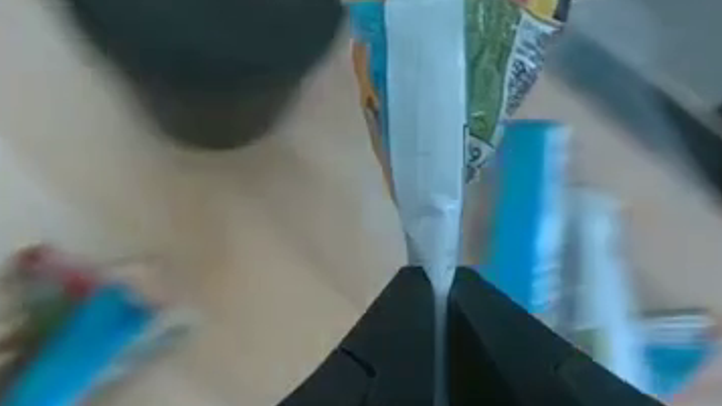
[request] What distance is the spot at (425, 261) from the camera at?
[reply] Estimated at 10.3 centimeters.
[request] What distance is the blue bar near (431, 77) from the camera at?
[reply] Estimated at 10.4 centimeters.
[request] What distance is the spot at (555, 289) from the camera at?
[reply] Estimated at 25.9 centimeters.
[request] What distance is the spot at (672, 146) from the camera at?
[reply] Estimated at 35.1 centimeters.
[request] What distance is the spot at (561, 390) from the camera at?
[reply] Estimated at 6.6 centimeters.
